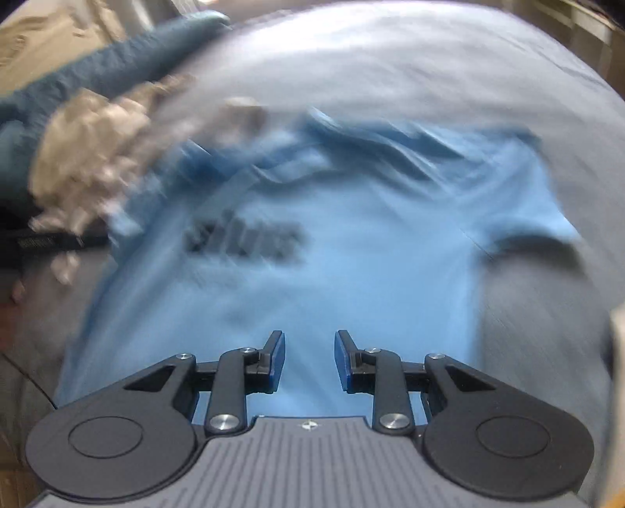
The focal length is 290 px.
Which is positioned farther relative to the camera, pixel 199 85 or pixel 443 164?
pixel 199 85

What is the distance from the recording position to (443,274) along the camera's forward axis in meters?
0.24

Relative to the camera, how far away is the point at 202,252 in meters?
0.32

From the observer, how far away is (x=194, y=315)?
0.28 metres

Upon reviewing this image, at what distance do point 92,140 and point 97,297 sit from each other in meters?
0.42

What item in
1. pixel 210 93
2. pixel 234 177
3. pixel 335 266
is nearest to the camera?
pixel 335 266

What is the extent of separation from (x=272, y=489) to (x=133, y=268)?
1.262ft

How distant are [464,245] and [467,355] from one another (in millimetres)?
104

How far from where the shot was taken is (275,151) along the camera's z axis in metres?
0.37

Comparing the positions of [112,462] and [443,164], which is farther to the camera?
[443,164]

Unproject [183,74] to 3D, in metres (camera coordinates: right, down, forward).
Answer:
(-0.407, -0.625, 0.715)

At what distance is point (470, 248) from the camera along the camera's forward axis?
24.5 cm

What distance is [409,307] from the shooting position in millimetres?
233

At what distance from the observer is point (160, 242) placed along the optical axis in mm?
352

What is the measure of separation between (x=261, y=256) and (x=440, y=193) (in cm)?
19.8

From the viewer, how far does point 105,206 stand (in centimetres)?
42.7

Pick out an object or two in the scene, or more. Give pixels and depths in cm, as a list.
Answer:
- grey bed cover [390, 58]: 45.2 cm
- light blue T-shirt [371, 281]: 25.3 cm
- teal blanket [117, 62]: 61.1 cm

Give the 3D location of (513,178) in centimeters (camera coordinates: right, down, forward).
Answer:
(23.2, -10.7, 26.9)
